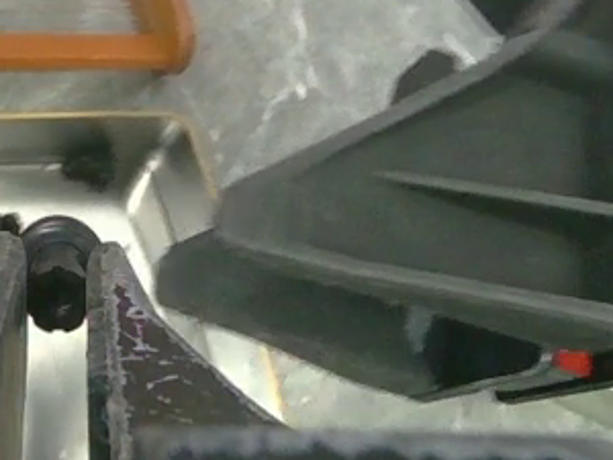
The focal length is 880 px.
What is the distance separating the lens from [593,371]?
213 millimetres

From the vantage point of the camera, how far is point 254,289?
0.722 feet

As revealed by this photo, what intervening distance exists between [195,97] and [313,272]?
13.90 inches

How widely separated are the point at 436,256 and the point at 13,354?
9.2 centimetres

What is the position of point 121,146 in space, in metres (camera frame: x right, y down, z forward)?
(-0.093, -0.042, 0.436)

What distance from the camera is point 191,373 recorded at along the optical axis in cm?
9.1

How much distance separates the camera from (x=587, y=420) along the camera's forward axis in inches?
21.63

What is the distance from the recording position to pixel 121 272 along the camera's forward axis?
0.407 ft

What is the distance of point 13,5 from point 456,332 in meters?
0.334

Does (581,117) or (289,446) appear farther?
(581,117)

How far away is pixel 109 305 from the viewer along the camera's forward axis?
0.356 ft

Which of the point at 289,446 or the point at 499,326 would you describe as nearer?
the point at 289,446

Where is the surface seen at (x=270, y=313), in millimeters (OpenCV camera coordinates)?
(-10, 20, 220)

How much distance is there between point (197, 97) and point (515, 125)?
1.099 ft

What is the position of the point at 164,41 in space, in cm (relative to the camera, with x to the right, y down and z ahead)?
(-7.8, -10.3, 47.6)

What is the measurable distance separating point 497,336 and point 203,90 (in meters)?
0.322

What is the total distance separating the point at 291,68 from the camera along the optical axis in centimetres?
55.8

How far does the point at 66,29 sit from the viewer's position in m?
0.473

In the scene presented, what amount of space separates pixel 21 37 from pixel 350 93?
0.734 feet

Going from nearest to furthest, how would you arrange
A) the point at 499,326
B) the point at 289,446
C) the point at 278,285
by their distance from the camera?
the point at 289,446
the point at 499,326
the point at 278,285

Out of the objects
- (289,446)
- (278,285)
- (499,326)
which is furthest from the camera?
(278,285)

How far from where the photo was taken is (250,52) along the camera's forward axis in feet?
1.788
